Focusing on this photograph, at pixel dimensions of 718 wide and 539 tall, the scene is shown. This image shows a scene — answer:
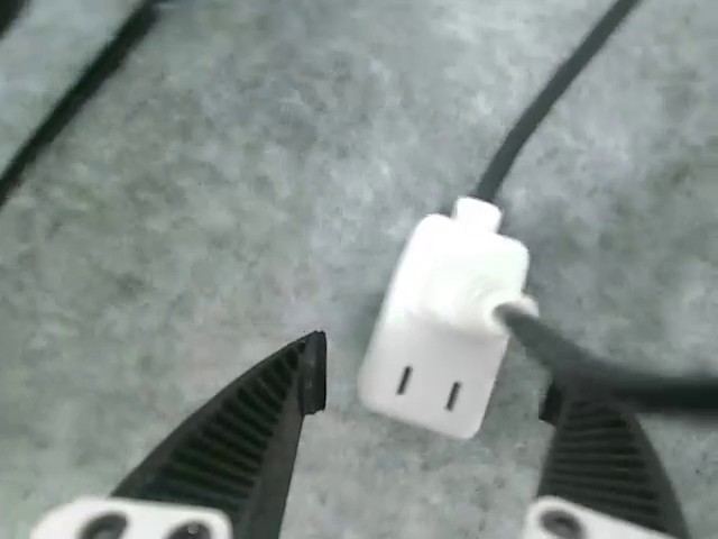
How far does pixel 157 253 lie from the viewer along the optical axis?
5.72 inches

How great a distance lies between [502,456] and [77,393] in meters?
0.12

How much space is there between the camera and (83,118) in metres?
0.14

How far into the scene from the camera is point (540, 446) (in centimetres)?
14.3

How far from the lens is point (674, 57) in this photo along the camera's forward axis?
0.439ft

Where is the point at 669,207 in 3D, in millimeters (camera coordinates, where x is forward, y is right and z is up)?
(137, 84, 15)

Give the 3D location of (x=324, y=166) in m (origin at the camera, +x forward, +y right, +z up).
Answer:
(0.142, -0.008, 0.027)

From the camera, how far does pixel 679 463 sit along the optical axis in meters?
0.14

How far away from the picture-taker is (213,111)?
143 millimetres

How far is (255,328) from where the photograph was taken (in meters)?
0.15

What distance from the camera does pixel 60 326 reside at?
5.69 inches

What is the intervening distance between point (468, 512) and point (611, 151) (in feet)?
0.35

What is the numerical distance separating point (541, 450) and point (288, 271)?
0.285 feet

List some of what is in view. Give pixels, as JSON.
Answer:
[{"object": "white outlet socket", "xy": [449, 321]}, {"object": "black cable", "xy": [605, 371]}]
